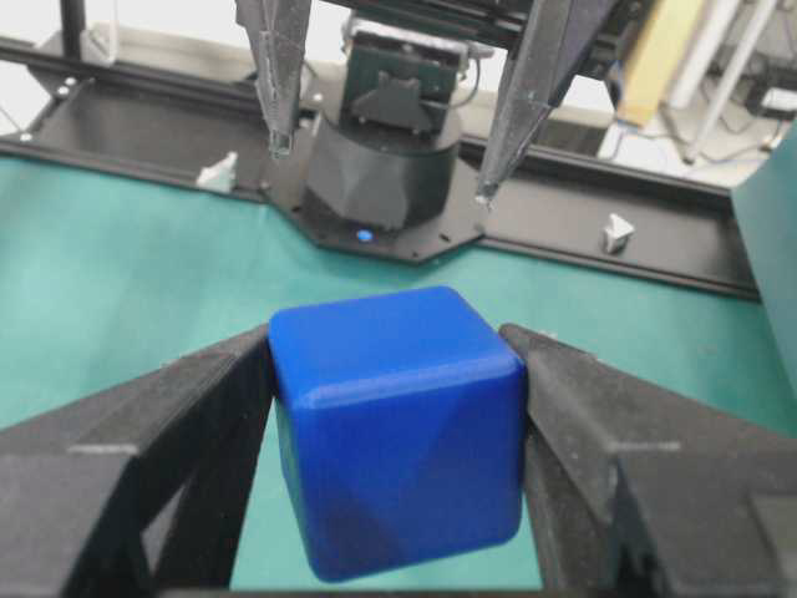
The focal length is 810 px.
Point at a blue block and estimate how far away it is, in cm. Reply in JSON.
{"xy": [402, 398], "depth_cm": 12.6}
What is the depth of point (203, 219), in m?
0.65
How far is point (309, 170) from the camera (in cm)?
66.4
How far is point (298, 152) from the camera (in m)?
0.70
